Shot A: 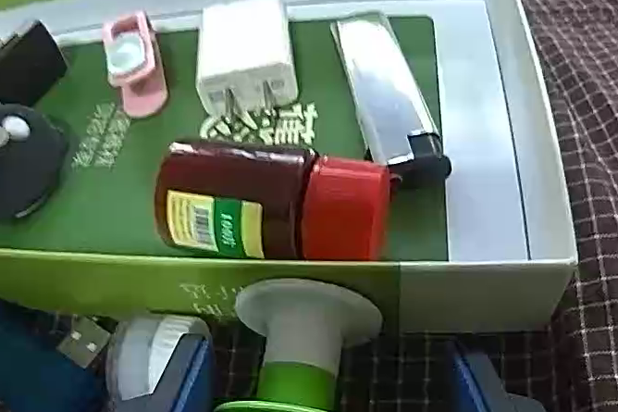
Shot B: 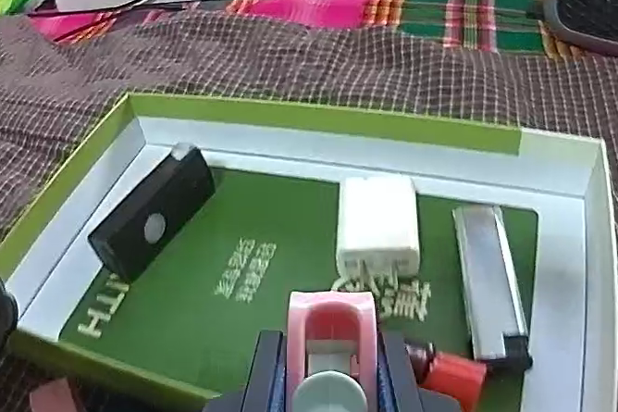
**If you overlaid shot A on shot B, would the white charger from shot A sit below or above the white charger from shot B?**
above

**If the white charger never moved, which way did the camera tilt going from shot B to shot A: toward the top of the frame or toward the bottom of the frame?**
toward the bottom of the frame

